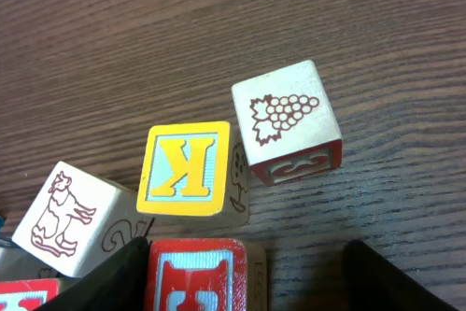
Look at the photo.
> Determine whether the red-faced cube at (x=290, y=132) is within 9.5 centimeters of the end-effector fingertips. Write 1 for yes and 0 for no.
1
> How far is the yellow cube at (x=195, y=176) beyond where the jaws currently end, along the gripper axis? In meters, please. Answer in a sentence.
Along where the gripper points, the separation between its tips and the yellow cube at (x=195, y=176) is 0.010 meters.
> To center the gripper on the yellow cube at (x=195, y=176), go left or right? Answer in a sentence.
Measured against the claw, the yellow cube at (x=195, y=176) lies left.
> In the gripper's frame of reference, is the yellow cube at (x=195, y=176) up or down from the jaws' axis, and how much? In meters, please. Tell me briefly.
Move the gripper 0.022 meters up.
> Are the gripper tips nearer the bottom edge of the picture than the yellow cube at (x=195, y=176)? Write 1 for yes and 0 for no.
1.
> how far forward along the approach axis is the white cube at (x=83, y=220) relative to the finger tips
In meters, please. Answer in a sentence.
The white cube at (x=83, y=220) lies ahead of the gripper tips, along the gripper axis, by 0.007 meters.
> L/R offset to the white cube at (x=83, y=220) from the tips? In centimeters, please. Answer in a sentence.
The horizontal offset in the image from the tool tip to the white cube at (x=83, y=220) is 5.6 centimeters left.
